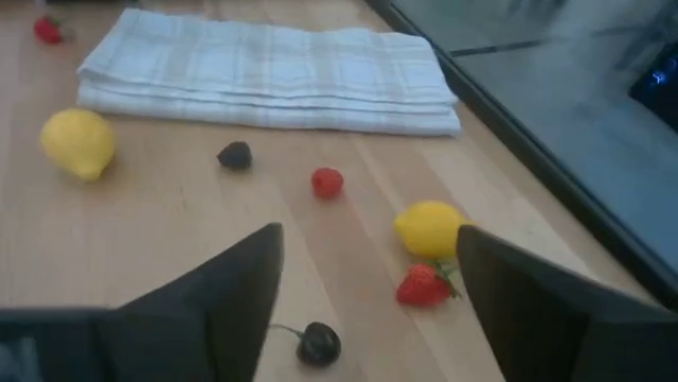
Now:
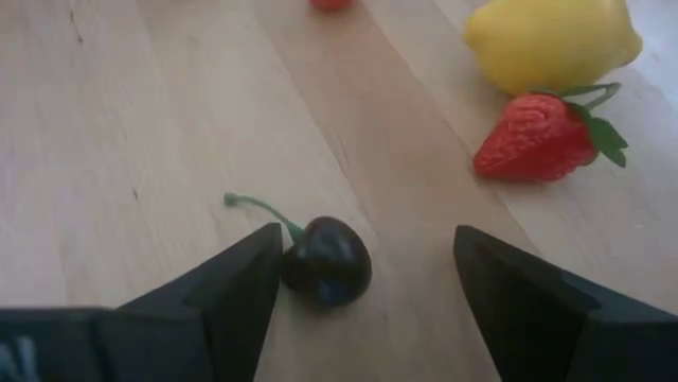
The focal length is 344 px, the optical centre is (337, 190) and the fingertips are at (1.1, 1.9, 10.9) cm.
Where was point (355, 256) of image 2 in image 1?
[333, 343]
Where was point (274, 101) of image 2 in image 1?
[293, 252]
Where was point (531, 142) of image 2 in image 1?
[421, 288]
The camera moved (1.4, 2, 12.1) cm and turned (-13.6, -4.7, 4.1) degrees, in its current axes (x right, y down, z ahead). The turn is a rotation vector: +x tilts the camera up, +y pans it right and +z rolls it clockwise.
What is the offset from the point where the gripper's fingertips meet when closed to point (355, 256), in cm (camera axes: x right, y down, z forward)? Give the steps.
Match in image 1: (333, 343)
Lens distortion: small, but the point shifts too little to triangulate reliably
Estimated depth ~ 9.6 cm
Right of the camera = (x - centre x) * depth / focal length = (355 - 337) * 9.6 / 344 = 0.5 cm
Down from the camera = (y - centre y) * depth / focal length = (256 - 190) * 9.6 / 344 = 1.8 cm
Offset = (right, down, depth) - fingertips = (0.5, 1.8, 9.6) - (1.1, 1.9, 10.9) = (-0.6, -0.1, -1.3) cm
If I closed now, would that point be between the fingertips? yes
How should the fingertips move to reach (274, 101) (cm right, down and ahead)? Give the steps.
Match in image 1: (293, 252)
Lens distortion: small
With the camera's turn undone = (293, 252) rotated by (13.6, 4.7, -4.1) degrees = (324, 171)
Parallax in y = 171 - 101 = 70 px
Pixels from centre = 171 - 190 = -19 px
Depth = (focal length * move down - pixels from centre * move ahead) / parallax = (344 * 2 - (-19) * 12.1) / 70 = (688 - (-229.9)) / 70 = 917.9 / 70 = 13.1 cm
Right of the camera = (x - centre x) * depth / focal length = (274 - 337) * 13.1 / 344 = -2.4 cm
Down from the camera = (y - centre y) * depth / focal length = (101 - 190) * 13.1 / 344 = -3.4 cm
Offset = (right, down, depth) - fingertips = (-2.4, -3.4, 13.1) - (1.1, 1.9, 10.9) = (-3.5, -5.3, 2.2) cm
If I closed now, would that point be between the fingertips? no
